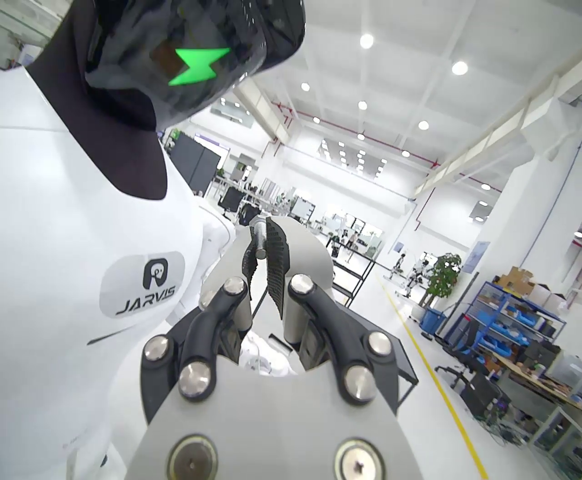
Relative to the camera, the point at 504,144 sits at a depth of 372cm.
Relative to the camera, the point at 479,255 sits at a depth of 409cm.
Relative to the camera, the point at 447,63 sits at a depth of 340cm.
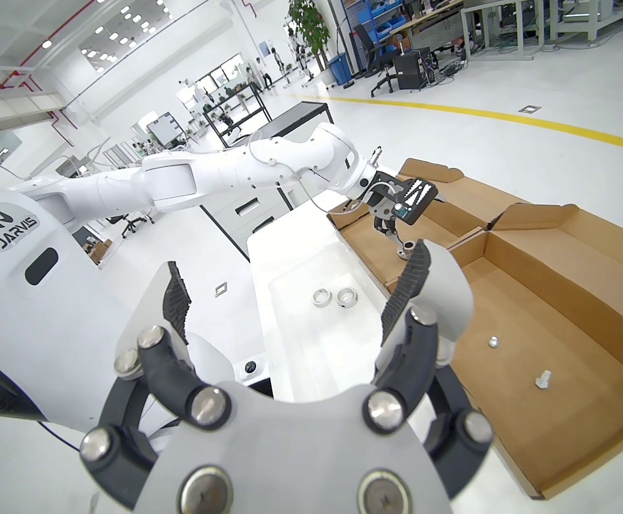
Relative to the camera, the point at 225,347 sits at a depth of 143cm.
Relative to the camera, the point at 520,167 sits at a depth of 140cm.
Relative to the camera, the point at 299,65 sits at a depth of 510cm.
